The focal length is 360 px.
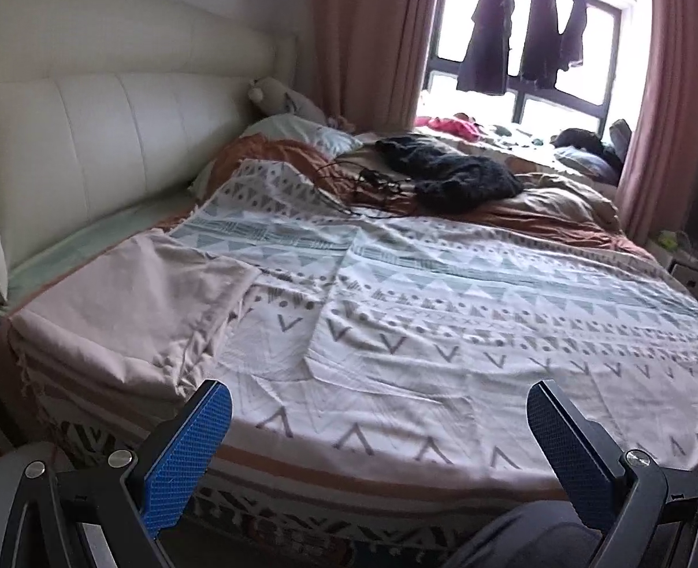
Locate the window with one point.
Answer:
[519,32]

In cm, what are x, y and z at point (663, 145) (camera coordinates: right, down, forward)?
(168.7, -75.4, 124.1)

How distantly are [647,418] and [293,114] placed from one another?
1.437 meters

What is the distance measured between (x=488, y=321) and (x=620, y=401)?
0.267 metres

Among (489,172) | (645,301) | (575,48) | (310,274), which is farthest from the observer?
(575,48)

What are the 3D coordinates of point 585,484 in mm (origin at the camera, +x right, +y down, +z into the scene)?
(59, 52, 65)

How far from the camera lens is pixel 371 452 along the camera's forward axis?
0.314 meters

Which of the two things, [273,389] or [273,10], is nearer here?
[273,389]

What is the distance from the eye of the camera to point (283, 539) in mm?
363

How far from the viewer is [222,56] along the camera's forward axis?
41.97 inches

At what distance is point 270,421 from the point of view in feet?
1.087

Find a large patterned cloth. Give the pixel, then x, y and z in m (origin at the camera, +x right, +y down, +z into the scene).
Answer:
(461, 316), at (0.190, 0.056, 0.579)

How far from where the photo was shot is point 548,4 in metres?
1.466

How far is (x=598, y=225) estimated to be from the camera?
123.1cm

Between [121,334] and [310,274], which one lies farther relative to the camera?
[310,274]

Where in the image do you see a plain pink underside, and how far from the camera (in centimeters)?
[143,305], 43.5 centimeters

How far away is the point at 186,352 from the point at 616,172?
2.278 m

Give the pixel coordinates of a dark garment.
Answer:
(449, 172)

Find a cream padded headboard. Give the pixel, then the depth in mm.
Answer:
[85, 137], 577 mm

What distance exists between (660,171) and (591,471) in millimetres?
2147

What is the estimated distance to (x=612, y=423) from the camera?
0.356 meters

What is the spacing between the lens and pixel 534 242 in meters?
0.958
